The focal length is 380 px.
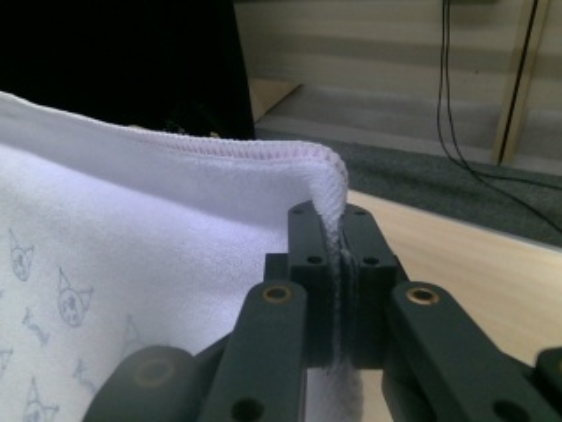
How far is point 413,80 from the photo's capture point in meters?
1.379

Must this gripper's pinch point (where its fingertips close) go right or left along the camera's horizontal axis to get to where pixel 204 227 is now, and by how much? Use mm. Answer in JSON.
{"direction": "left", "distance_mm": 42}

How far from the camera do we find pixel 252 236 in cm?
13.9

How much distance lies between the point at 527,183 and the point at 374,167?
541 mm

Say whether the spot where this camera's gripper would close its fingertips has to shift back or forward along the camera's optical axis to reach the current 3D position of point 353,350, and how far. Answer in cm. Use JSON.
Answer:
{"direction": "back", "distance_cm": 3.1}

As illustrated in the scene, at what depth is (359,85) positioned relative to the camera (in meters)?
1.522

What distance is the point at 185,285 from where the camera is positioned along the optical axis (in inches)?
6.08

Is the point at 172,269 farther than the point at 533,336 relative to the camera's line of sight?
No

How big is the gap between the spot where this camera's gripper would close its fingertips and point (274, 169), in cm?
2.9

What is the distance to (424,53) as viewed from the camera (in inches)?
51.07

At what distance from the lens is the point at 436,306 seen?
2.63 inches

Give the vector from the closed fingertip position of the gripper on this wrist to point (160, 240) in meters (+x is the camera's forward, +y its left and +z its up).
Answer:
(0.050, 0.063, -0.004)

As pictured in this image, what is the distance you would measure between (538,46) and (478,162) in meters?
0.446

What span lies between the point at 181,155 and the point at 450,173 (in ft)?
4.734

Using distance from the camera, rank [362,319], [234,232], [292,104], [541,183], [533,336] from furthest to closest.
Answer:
[292,104], [541,183], [533,336], [234,232], [362,319]

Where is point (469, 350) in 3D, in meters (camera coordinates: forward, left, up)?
(0.056, -0.028, -0.021)

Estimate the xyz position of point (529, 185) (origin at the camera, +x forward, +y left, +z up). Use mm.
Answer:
(1288, -862, 88)

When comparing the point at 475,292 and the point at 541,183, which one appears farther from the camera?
the point at 541,183

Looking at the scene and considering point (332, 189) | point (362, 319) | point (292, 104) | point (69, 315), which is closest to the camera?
point (362, 319)

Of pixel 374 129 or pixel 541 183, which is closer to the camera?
pixel 541 183

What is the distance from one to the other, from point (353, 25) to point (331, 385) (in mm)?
1499

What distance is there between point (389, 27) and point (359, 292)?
1441mm

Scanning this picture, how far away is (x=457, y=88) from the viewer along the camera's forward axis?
130.7 cm

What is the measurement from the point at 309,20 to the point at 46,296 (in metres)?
1.514

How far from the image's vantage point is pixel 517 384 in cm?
4.9

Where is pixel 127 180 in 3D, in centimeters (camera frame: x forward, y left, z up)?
(17.3, 6.9, 1.4)

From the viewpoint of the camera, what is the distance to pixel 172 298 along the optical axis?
0.519 feet
